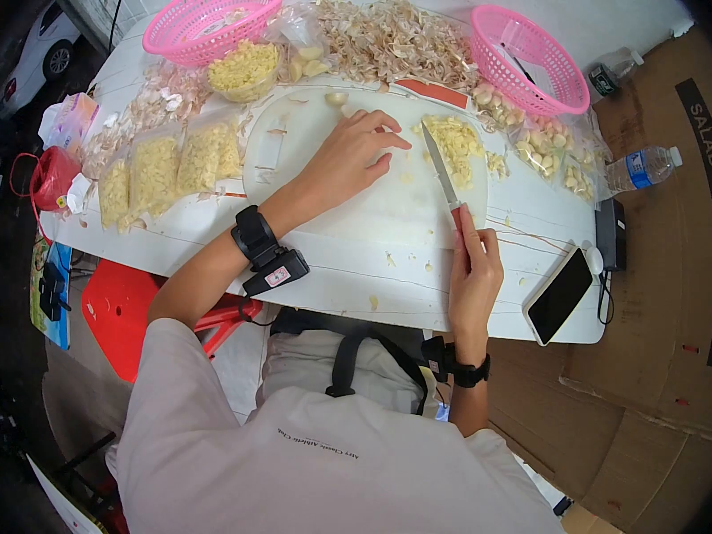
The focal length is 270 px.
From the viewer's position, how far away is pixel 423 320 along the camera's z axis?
1.060 feet

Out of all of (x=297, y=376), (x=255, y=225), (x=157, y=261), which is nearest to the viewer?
(x=255, y=225)

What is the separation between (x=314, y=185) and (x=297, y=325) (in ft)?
0.832

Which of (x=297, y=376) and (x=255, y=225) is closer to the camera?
(x=255, y=225)

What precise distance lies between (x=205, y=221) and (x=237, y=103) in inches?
6.83

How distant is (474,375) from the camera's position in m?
0.304

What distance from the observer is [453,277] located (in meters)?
0.302

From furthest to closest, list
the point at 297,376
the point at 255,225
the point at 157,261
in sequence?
the point at 297,376 > the point at 157,261 > the point at 255,225

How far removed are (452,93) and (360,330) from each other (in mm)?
410

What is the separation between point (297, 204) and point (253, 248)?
6.0 cm

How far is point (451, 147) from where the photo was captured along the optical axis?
0.320 meters

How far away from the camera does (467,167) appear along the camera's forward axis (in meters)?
0.319

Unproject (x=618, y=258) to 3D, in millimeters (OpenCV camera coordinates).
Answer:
(460, -16, 311)

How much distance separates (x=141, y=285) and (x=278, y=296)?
0.444 metres

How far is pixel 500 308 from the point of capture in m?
0.334

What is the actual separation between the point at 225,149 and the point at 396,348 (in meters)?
0.399

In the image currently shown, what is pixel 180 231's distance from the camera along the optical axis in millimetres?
299

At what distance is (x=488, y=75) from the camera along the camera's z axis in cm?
32.0

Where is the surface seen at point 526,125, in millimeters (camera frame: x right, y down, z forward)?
(272, -228, 331)

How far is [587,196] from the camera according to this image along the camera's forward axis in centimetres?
34.7

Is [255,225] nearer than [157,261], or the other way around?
[255,225]

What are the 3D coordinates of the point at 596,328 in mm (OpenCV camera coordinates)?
(457, 117, 357)
